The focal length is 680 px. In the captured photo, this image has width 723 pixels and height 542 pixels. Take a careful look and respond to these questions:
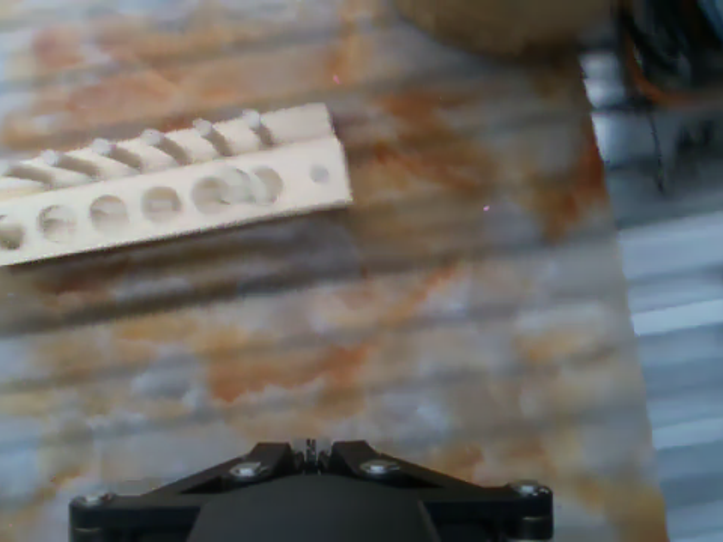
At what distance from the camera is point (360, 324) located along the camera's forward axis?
47.0 cm

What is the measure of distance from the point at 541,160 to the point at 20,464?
41.4 centimetres

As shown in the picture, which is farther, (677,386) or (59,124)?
(677,386)

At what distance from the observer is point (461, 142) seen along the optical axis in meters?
0.47

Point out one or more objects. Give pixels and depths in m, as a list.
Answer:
- pale wooden rack [134,188]: 0.373 m

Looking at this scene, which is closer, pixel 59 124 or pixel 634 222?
pixel 59 124

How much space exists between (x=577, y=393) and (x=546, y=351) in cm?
3.7

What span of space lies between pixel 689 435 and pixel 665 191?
17.0cm

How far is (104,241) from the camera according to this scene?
1.226ft

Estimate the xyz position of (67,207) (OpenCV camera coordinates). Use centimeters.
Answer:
(-16.4, -3.6, 37.2)

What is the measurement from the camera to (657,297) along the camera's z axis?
1.584 ft

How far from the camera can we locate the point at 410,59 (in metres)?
0.46

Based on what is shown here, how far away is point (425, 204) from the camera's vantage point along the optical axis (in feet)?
1.53

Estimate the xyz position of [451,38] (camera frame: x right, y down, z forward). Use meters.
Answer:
(0.058, -0.151, 0.444)

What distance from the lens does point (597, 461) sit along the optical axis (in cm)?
48.6

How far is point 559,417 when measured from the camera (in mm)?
483

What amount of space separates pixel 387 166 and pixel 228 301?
0.14m
